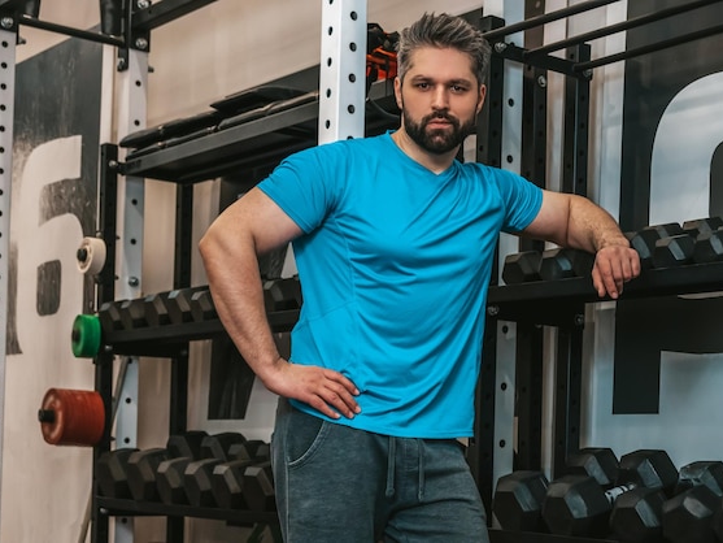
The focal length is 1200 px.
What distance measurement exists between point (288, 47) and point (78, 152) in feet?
4.03

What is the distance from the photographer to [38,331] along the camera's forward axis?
4.93 meters

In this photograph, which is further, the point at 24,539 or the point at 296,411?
the point at 24,539

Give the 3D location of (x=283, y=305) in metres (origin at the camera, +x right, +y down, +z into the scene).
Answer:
(-0.20, 0.09, 3.07)

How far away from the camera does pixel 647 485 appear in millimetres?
2463

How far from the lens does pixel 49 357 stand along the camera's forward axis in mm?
4826

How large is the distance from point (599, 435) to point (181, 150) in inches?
57.1

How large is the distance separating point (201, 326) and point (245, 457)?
42cm

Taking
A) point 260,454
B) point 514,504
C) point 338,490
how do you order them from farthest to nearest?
point 260,454 → point 514,504 → point 338,490

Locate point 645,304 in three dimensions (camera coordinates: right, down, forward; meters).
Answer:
(0.67, 0.08, 2.83)

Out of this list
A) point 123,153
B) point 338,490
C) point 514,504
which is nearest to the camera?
point 338,490

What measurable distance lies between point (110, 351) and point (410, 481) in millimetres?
1982

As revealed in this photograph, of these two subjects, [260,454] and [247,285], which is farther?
[260,454]

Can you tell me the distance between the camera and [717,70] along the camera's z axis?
275 cm

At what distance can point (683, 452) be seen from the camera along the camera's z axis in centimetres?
274

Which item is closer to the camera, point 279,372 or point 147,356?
point 279,372

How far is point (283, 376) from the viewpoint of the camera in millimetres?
2033

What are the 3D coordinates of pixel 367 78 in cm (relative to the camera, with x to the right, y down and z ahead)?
(2, -46, 289)

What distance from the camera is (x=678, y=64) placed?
112 inches

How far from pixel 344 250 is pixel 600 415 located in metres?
1.12

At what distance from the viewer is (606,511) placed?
235cm

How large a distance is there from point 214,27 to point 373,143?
7.66 feet

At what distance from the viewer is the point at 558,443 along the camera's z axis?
9.39 ft
